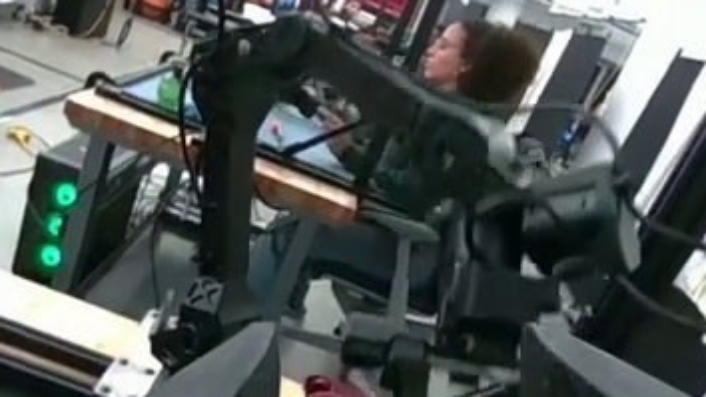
Question: Determine whether point column 6, row 188 is located at a distance greater than 6.7 meters from the camera.
Options: Yes | No
Answer: No

Question: In the actual world, point column 180, row 382 is how far from point column 72, row 346?
Options: 0.711 meters | 1.529 meters
Answer: 0.711 meters

Question: Is distance camera to point column 705, row 362 smaller than 1 meter?
Options: No | Yes
Answer: No

Question: Using depth, how far is point column 6, row 188 from point column 270, row 56?
Options: 2.707 meters | 1.736 meters
Answer: 2.707 meters

Question: From the camera's point of view, which is nearer: point column 72, row 346 or point column 531, row 192?
Options: point column 72, row 346 | point column 531, row 192
Answer: point column 531, row 192

Question: Find the distance between point column 531, row 192 and point column 661, row 138.
Options: 5.969 meters | 14.911 meters | 3.777 meters | 9.434 meters
Answer: 3.777 meters

Question: What's the depth to point column 270, row 56?
Options: 0.577 meters | 0.340 meters
Answer: 0.577 meters

